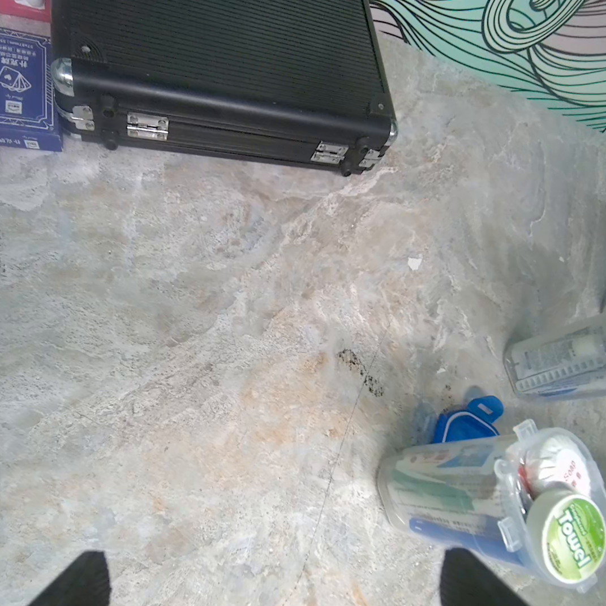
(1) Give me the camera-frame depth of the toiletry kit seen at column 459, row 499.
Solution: 24.3 cm.
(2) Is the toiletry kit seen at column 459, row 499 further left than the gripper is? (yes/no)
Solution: No.
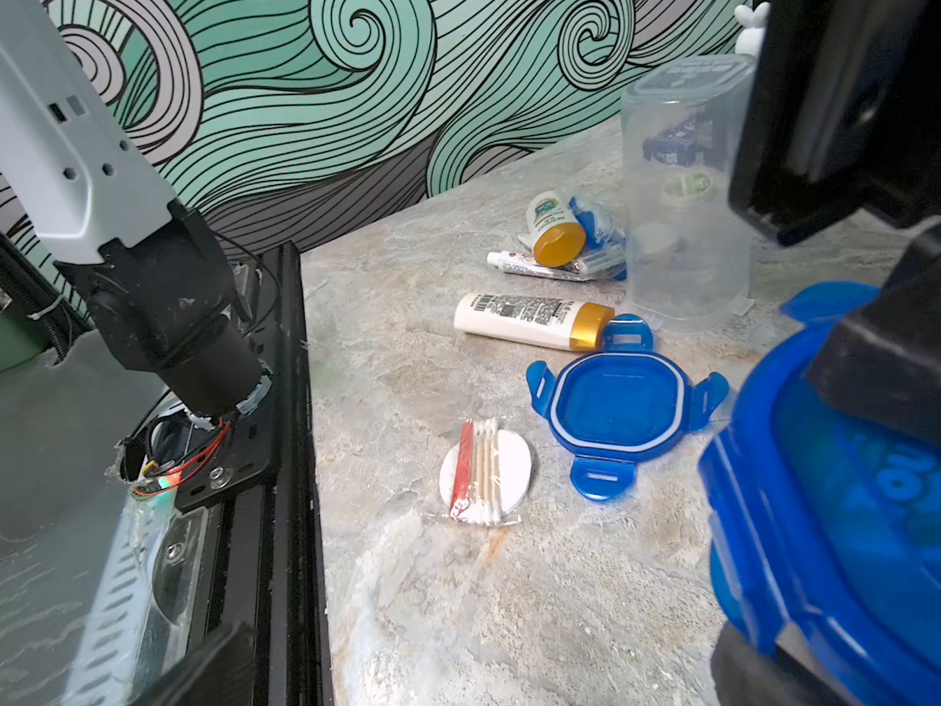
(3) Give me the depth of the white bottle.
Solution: 34.2 cm.
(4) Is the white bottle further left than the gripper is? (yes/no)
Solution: No.
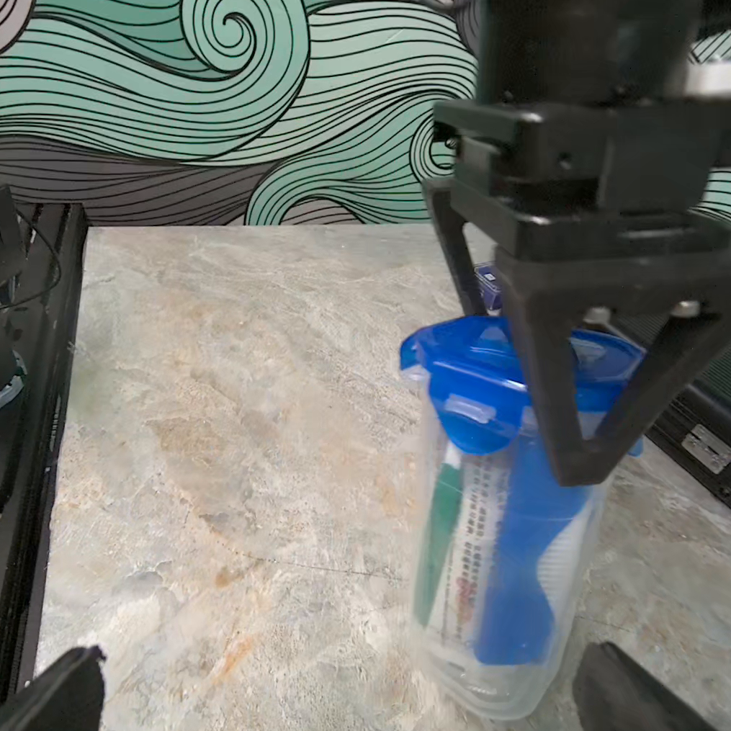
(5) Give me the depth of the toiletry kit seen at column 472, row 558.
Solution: 18.0 cm.
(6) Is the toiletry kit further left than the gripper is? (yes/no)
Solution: No.
